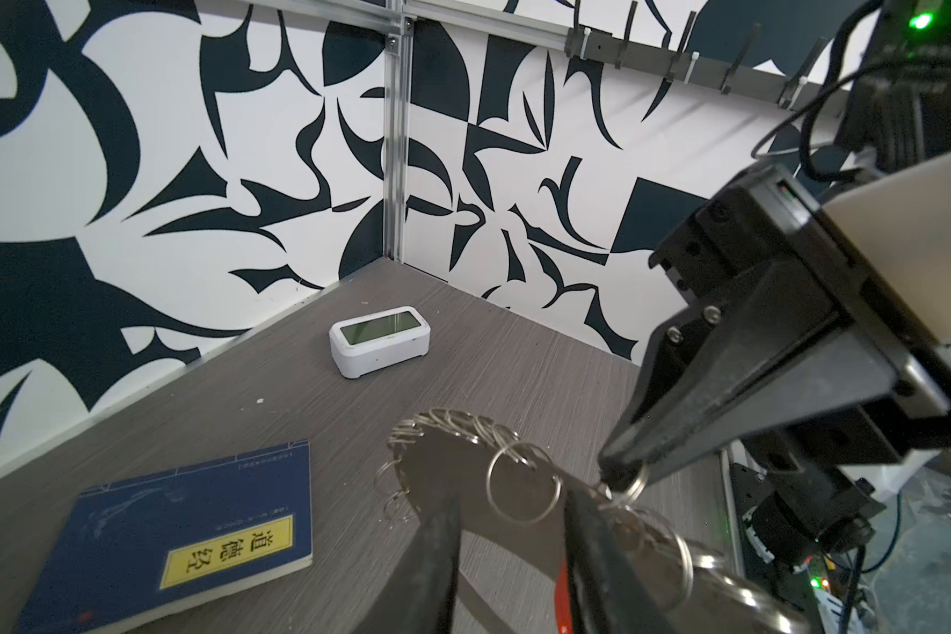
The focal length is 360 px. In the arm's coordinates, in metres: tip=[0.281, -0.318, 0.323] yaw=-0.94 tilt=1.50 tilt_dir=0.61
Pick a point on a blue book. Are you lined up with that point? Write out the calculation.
Blue book: pixel (171, 546)
Spot straight below the gripper: below the image
Error right in the image ≈ -0.245 m
Error up in the image ≈ 0.118 m
Image right, in the arm's axes = (cos(yaw), sin(yaw)) = (cos(-0.94), sin(-0.94)) = (0.590, -0.808)
Image up, in the arm's axes = (-sin(yaw), cos(yaw)) = (0.808, 0.590)
Move = error right · image right + error up · image up = -0.245 · (0.590, -0.808) + 0.118 · (0.808, 0.590) = (-0.049, 0.268) m
New position = tip + move = (0.281, -0.318) + (-0.049, 0.268) = (0.232, -0.050) m
Distance to move = √((-0.049)² + 0.268²) = 0.272 m
Lined up (within 0.02 m)? 0.272 ≥ 0.02, so no
